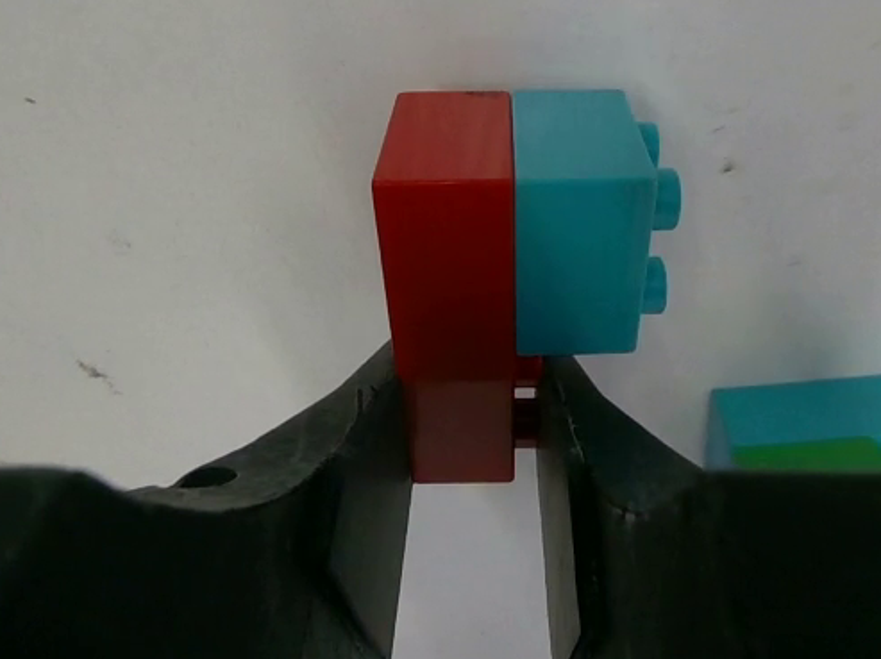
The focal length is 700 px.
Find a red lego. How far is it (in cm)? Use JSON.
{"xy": [442, 179], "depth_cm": 9.3}
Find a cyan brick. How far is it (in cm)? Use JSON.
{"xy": [592, 188], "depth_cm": 9.4}
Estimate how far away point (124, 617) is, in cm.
4.1
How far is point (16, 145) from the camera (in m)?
0.140
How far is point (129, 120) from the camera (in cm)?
13.7
